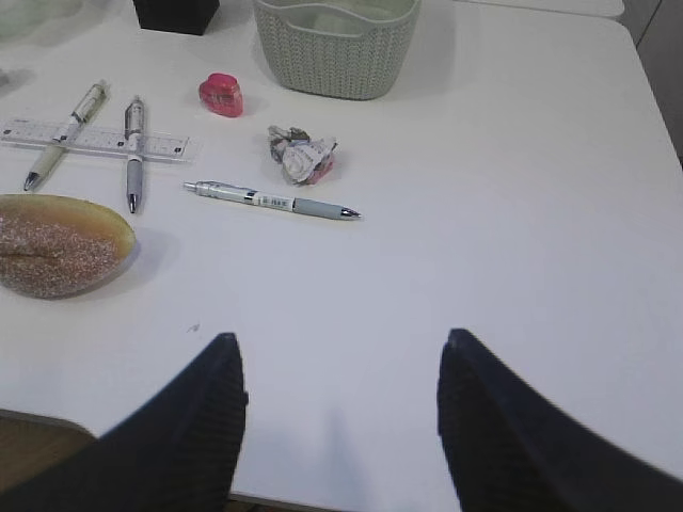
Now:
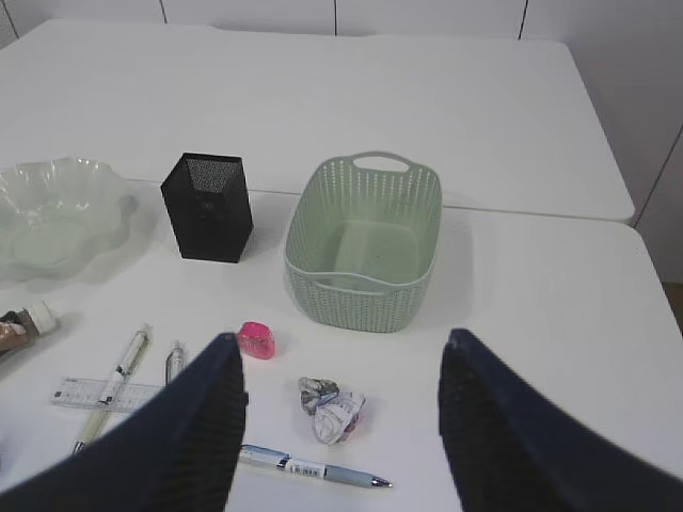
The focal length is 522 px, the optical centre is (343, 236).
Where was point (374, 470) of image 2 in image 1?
[344, 204]
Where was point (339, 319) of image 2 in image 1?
[312, 80]
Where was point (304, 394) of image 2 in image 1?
[273, 141]
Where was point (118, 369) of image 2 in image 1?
[73, 114]
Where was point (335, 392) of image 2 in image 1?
[306, 139]
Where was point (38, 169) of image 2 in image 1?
out of view
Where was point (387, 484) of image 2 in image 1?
[357, 215]
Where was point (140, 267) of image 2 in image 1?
[94, 34]
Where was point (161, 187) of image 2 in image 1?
out of view
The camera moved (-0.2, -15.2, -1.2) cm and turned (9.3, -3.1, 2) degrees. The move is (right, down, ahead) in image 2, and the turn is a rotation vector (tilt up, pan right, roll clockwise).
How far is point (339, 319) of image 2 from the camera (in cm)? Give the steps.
Same point in image 1: (312, 80)
Lens distortion: small
Corrected for the turn = (312, 80) rotated by (-9.3, 3.1, -2) degrees = (337, 170)
Disparity in y = 170 − 319 = -149 px
Pixels from centre = 170 − 236 = -66 px
Depth = (focal length × move down − pixels from centre × move ahead) ÷ disparity = (522 × (-15.2) − (-66) × (-1.2)) ÷ (-149) = (-7934.4 − 79.2) ÷ (-149) = -8013.6 ÷ (-149) = 53.8 cm
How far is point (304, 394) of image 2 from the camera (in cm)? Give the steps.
Same point in image 1: (273, 141)
Lens distortion: small
Corrected for the turn = (273, 141) rotated by (-9.3, 3.1, -2) degrees = (301, 229)
Disparity in y = 229 − 394 = -165 px
Pixels from centre = 229 − 236 = -7 px
Depth = (focal length × move down − pixels from centre × move ahead) ÷ disparity = (522 × (-15.2) − (-7) × (-1.2)) ÷ (-165) = (-7934.4 − 8.4) ÷ (-165) = -7942.8 ÷ (-165) = 48.1 cm
